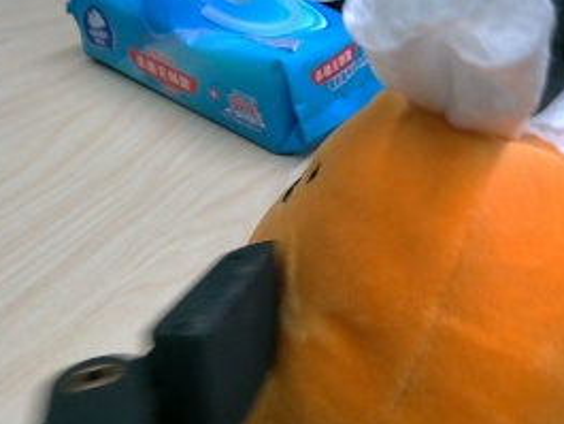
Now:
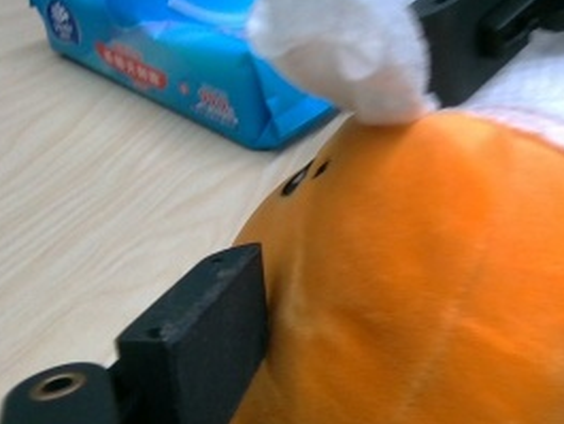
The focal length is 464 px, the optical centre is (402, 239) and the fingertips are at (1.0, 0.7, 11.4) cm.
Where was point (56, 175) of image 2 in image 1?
[91, 174]
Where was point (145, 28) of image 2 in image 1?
[179, 35]
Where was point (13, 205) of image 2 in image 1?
[51, 201]
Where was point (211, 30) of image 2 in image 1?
[243, 38]
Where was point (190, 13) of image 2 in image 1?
[223, 22]
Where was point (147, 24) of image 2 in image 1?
[181, 31]
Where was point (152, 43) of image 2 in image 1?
[184, 50]
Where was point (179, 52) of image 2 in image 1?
[211, 58]
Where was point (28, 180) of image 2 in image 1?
[65, 177]
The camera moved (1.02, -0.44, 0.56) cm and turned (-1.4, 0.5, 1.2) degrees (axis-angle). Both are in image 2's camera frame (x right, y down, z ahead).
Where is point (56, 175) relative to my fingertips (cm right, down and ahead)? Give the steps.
Match in image 1: (91, 174)
Lens distortion: small
Corrected for the turn = (91, 174) rotated by (1.4, -0.5, -1.2) degrees = (83, 169)
Shift in x = 83 − 56 = 27 px
Pixels from centre = 83 − 402 = -319 px
Depth = (focal length × move right − pixels from centre × move ahead) / shift = (464 × 1.02 − (-319) × 0.56) / 27 = (473.28 − (-178.64)) / 27 = 651.92 / 27 = 24.1 cm
Right of the camera ≈ -18.2 cm
Down from the camera ≈ -3.3 cm
From the fingertips = (right, down, depth) − fingertips = (-18.2, -3.3, 24.1) − (1.0, 0.7, 11.4) = (-19.2, -4.0, 12.7) cm
Between the fingers? no
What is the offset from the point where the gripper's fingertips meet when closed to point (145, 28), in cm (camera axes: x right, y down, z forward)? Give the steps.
Match in image 1: (179, 35)
Lens distortion: small
Corrected for the turn = (179, 35) rotated by (1.4, -0.5, -1.2) degrees = (167, 25)
Shift in x = 167 − 145 = 22 px
Pixels from centre = 167 − 402 = -235 px
Depth = (focal length × move right − pixels from centre × move ahead) / shift = (464 × 1.02 − (-235) × 0.56) / 22 = (473.28 − (-131.6)) / 22 = 604.88 / 22 = 27.5 cm
Right of the camera ≈ -15.4 cm
Down from the camera ≈ -12.6 cm
From the fingertips = (right, down, depth) − fingertips = (-15.4, -12.6, 27.5) − (1.0, 0.7, 11.4) = (-16.4, -13.3, 16.1) cm
Between the fingers? no
